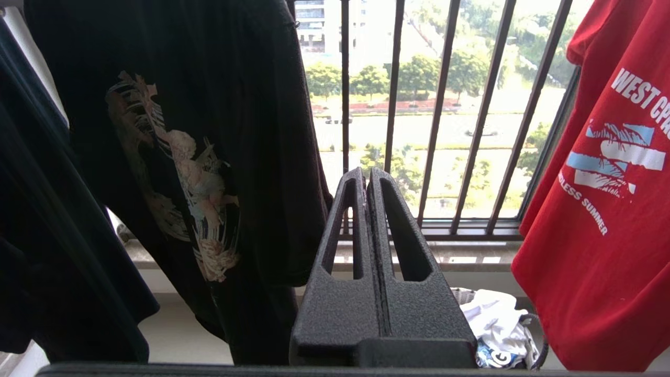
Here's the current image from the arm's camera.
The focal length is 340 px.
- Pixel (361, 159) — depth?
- 114.3 cm
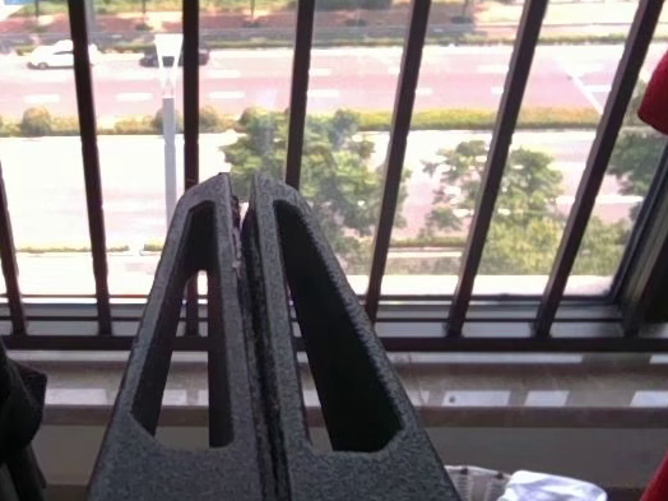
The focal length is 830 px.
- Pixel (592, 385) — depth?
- 131.5 cm
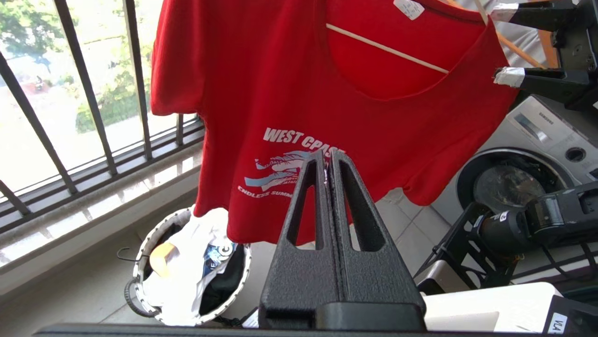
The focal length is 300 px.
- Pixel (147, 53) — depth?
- 85.1 cm
